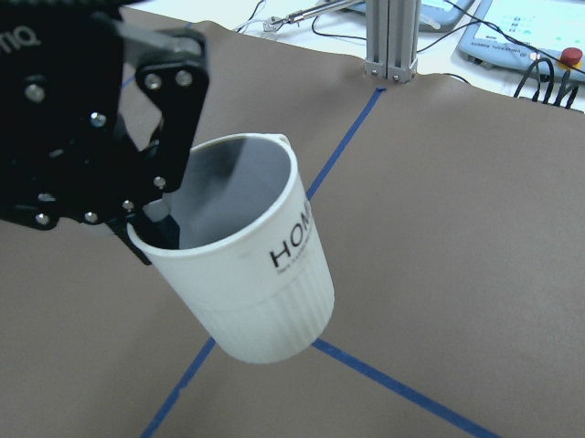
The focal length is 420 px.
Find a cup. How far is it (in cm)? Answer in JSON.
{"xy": [249, 269], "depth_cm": 19.0}
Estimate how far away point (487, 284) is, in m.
0.416
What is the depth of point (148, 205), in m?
0.187
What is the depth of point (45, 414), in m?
0.412
